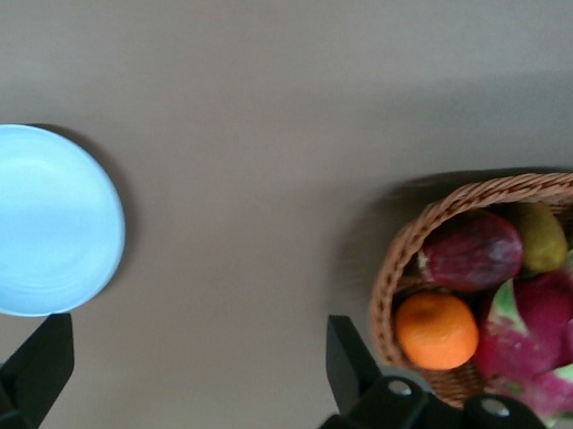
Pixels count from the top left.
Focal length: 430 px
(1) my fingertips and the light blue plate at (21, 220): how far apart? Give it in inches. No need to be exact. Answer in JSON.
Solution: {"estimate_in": 13}
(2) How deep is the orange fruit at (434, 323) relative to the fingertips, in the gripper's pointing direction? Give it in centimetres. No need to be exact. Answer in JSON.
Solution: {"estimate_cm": 22}
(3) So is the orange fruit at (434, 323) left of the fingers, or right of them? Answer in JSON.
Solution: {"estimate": "right"}
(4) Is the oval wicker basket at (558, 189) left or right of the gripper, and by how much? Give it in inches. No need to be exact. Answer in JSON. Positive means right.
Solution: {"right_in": 12}
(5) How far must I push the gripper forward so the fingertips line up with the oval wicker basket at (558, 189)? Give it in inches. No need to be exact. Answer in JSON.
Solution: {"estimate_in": 8}
